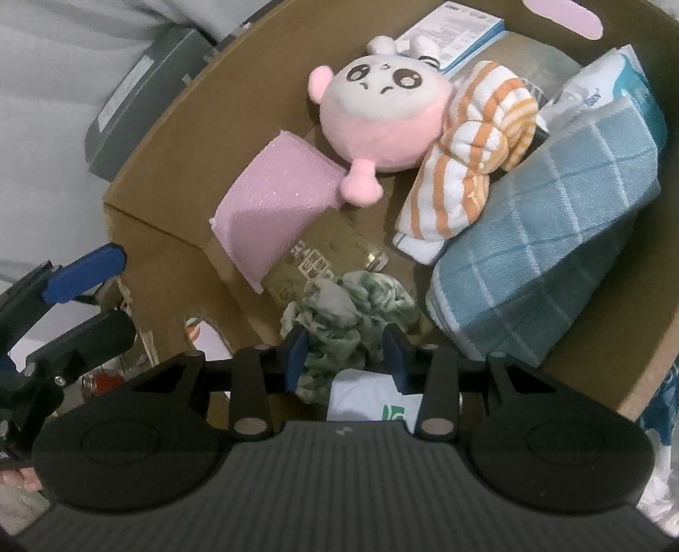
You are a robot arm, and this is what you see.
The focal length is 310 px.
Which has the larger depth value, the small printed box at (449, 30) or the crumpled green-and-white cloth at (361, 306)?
the small printed box

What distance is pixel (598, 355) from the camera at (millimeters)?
97 mm

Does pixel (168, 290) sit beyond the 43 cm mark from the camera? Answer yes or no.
no

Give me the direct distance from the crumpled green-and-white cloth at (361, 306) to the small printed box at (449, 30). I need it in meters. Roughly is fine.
0.27 m

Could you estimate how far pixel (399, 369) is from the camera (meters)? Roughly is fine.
0.10 m

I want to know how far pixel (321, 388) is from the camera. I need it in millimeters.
156 mm

